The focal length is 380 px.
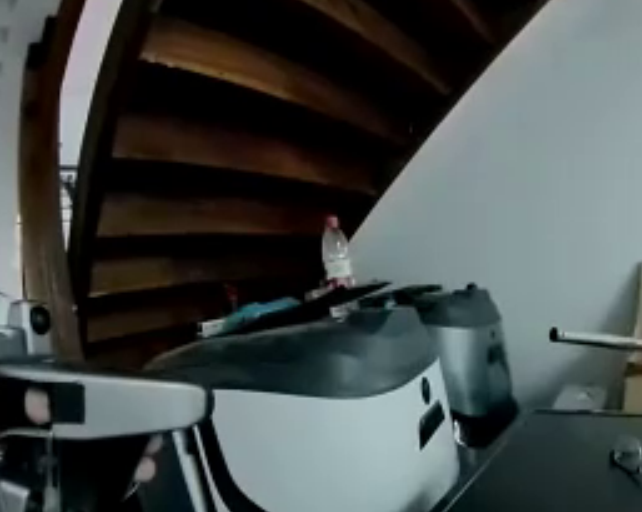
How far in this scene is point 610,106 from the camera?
1243 millimetres

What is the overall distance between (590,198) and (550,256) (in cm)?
28.7

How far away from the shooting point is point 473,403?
106.3 centimetres

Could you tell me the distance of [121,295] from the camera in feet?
4.699

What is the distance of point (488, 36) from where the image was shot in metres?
1.434

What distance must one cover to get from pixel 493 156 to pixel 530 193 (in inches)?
9.16

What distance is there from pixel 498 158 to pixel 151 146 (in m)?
1.301

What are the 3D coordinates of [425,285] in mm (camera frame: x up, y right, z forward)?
(-107, 400, 1417)

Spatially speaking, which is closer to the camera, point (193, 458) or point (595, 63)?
point (193, 458)

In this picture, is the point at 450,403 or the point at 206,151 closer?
the point at 450,403

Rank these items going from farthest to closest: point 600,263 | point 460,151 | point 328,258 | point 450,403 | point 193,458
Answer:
point 460,151 > point 600,263 > point 450,403 > point 328,258 > point 193,458

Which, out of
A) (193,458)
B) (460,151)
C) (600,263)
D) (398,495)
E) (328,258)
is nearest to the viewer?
(398,495)

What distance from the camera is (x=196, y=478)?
22.80 inches

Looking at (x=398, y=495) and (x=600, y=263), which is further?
(x=600, y=263)

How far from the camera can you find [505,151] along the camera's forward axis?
1.512 metres

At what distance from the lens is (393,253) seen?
185.4 centimetres

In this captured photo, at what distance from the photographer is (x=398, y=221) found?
183.7cm

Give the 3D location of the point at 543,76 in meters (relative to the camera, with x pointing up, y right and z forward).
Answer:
(0.805, 0.870, 1.404)

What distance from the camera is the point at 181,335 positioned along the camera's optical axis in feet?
5.919

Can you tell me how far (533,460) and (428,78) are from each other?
4.759 feet

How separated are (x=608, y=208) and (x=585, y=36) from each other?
740 millimetres

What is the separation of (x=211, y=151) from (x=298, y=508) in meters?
1.110

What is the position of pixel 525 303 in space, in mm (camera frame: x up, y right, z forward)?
(-172, 871, 1452)
